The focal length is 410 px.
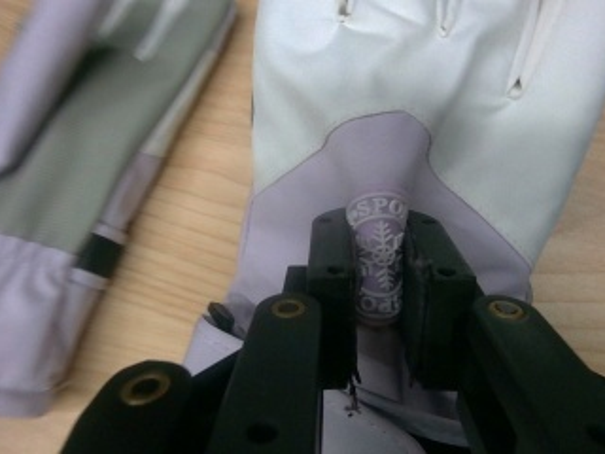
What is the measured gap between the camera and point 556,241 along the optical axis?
160mm

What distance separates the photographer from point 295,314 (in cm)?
6.8

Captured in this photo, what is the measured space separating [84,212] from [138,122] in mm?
47

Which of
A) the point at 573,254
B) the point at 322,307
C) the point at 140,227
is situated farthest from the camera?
the point at 140,227

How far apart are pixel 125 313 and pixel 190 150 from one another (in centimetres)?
8.2

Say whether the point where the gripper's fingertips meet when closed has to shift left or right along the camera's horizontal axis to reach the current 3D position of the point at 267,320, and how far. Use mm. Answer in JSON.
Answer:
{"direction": "left", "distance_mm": 23}

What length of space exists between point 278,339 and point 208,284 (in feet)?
0.414

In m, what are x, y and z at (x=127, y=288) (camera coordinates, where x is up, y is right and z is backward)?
(-0.028, -0.078, -0.191)

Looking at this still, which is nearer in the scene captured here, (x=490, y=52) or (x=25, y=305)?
(x=490, y=52)

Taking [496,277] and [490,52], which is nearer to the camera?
[496,277]

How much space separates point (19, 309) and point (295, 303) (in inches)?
5.60

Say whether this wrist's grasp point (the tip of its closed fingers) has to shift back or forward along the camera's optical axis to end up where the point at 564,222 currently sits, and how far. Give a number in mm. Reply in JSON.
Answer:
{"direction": "forward", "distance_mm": 50}

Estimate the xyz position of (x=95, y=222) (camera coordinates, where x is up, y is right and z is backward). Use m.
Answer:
(0.002, -0.085, -0.176)

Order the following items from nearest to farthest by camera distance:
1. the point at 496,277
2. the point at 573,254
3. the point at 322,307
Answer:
1. the point at 322,307
2. the point at 496,277
3. the point at 573,254

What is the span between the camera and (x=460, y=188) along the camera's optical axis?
114 mm

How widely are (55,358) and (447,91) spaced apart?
0.565 ft

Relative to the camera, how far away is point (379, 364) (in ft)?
0.267

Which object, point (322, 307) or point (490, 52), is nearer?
point (322, 307)

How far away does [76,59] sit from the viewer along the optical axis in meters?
0.182

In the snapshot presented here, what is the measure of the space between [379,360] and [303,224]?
5.2 centimetres

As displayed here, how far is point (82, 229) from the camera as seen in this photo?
0.572 feet

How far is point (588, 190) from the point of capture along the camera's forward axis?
0.536ft

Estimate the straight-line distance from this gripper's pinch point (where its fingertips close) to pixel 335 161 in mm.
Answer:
26

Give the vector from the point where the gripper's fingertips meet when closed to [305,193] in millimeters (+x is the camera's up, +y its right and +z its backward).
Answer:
(16, -16, -12)

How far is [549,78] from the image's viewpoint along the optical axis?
0.391 ft

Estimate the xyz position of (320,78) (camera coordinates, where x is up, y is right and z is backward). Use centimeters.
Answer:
(4.6, 0.6, -12.6)

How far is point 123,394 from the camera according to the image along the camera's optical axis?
56 mm
